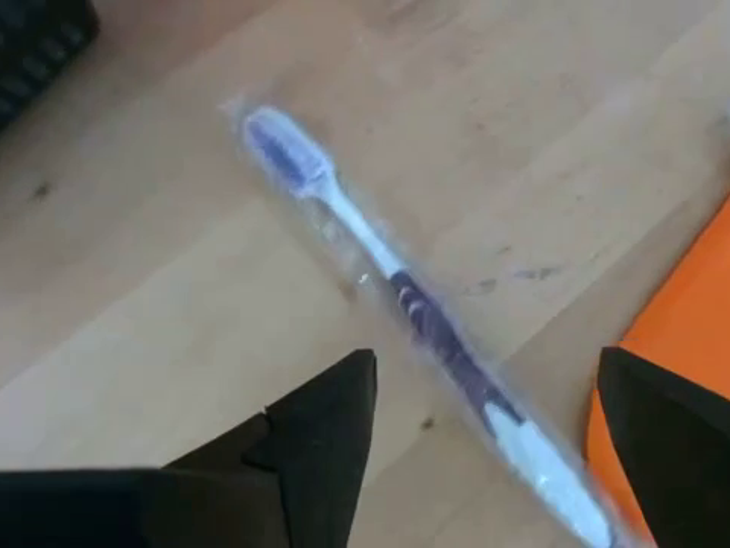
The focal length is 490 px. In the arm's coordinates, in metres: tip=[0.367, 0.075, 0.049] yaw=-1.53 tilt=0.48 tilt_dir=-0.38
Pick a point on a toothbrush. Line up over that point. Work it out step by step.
Toothbrush: at (291, 157)
Going straight down, the gripper lands at: (437, 350)
Error right in the picture ≈ -0.048 m
Error up in the picture ≈ 0.061 m
Picture right, in the arm's axes = (cos(yaw), sin(yaw)) = (cos(-1.53), sin(-1.53)) = (0.041, -0.999)
Picture up, in the arm's axes = (-sin(yaw), cos(yaw)) = (0.999, 0.041)
Move = error right × picture right + error up × picture up = -0.048 × (0.041, -0.999) + 0.061 × (0.999, 0.041) = (0.059, 0.050) m
New position = tip + move = (0.367, 0.075) + (0.059, 0.050) = (0.426, 0.125) m
Distance to move = √(0.059² + 0.050²) = 0.077 m
Lined up before moving (within 0.02 m)? 0.077 ≥ 0.02, so no
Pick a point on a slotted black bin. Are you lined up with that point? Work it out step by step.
Slotted black bin: at (17, 38)
Going straight down, the gripper lands at: (437, 350)
Error right in the picture ≈ -0.111 m
Error up in the picture ≈ 0.080 m
Picture right, in the arm's axes = (cos(yaw), sin(yaw)) = (cos(-1.53), sin(-1.53)) = (0.041, -0.999)
Picture up, in the arm's axes = (-sin(yaw), cos(yaw)) = (0.999, 0.041)
Move = error right × picture right + error up × picture up = -0.111 × (0.041, -0.999) + 0.080 × (0.999, 0.041) = (0.075, 0.114) m
New position = tip + move = (0.367, 0.075) + (0.075, 0.114) = (0.442, 0.189) m
Distance to move = √(0.075² + 0.114²) = 0.136 m
Lined up (within 0.02 m)? 0.136 ≥ 0.02, so no
